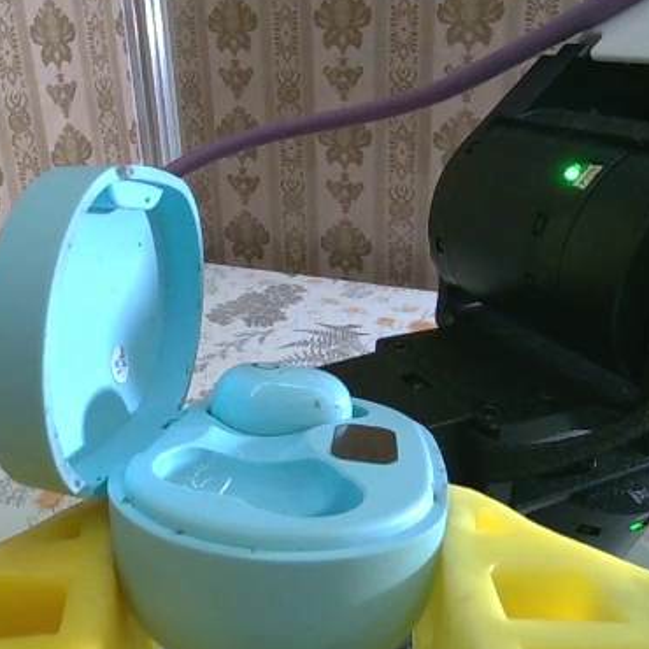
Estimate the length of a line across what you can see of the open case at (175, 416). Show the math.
Real size ≈ 5.8 cm
Edges: (0, 239), (399, 643)
Apparent size = √((399 − 0)² + (643 − 239)²) = 568 px
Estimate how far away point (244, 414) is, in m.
0.092
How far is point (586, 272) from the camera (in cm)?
14.7
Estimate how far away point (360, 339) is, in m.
0.671
